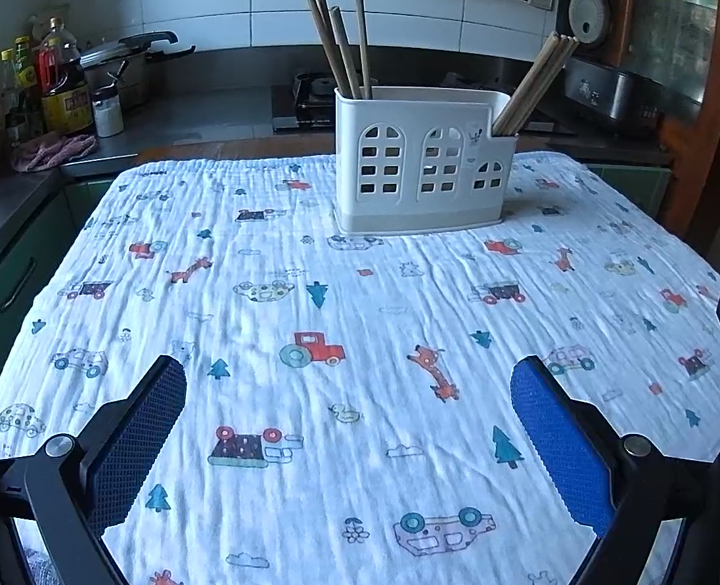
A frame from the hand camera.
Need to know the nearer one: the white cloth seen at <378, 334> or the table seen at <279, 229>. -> the white cloth
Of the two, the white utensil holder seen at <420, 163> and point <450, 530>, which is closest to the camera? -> point <450, 530>
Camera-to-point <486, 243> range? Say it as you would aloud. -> forty-two centimetres
